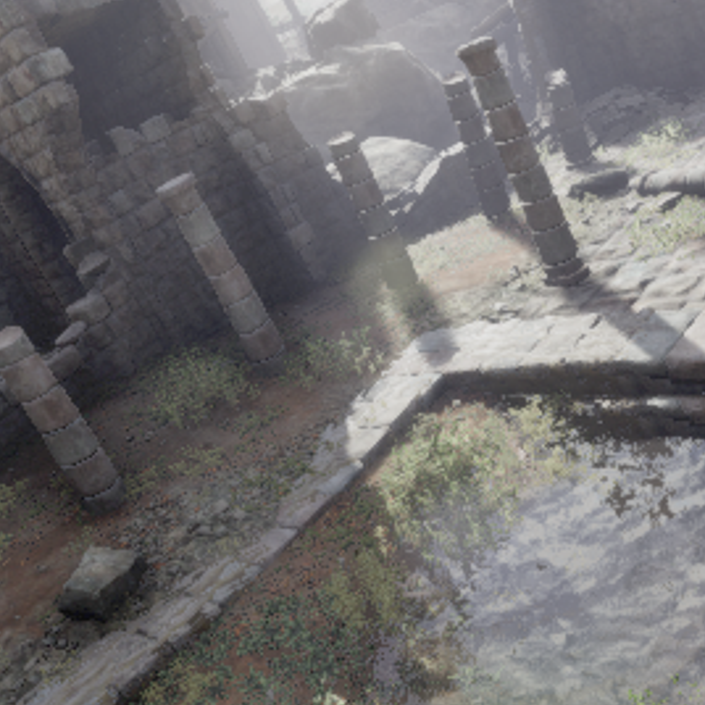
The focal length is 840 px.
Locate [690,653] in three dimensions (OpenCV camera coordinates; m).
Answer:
(2.66, 2.37, 6.30)

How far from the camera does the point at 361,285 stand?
17052mm

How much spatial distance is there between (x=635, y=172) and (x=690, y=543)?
12.2 metres

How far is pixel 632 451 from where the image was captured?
905cm

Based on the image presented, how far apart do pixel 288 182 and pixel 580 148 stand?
7477mm

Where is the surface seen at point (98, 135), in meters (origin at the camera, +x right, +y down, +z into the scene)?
(-5.55, -4.78, 19.54)

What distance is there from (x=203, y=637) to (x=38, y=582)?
2887 millimetres

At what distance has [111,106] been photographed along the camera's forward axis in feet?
60.8

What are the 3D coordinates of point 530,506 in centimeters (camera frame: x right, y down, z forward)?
(198, 170, 903)

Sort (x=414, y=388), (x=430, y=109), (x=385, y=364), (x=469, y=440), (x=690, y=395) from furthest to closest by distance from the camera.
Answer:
(x=430, y=109) → (x=385, y=364) → (x=414, y=388) → (x=469, y=440) → (x=690, y=395)

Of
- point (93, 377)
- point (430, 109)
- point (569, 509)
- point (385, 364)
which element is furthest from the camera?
point (430, 109)

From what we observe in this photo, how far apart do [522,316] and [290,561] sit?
5.67 m

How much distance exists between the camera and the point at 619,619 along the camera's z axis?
22.8ft

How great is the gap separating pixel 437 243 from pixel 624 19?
10.2 metres

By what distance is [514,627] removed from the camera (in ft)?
24.3

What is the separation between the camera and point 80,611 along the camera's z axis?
970cm

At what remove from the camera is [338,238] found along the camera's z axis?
60.3 ft

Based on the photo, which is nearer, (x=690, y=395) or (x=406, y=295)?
(x=690, y=395)

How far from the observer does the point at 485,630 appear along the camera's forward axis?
756 cm

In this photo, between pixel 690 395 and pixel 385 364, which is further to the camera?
pixel 385 364

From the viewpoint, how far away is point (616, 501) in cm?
840

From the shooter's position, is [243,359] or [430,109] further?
[430,109]

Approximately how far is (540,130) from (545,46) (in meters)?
2.48
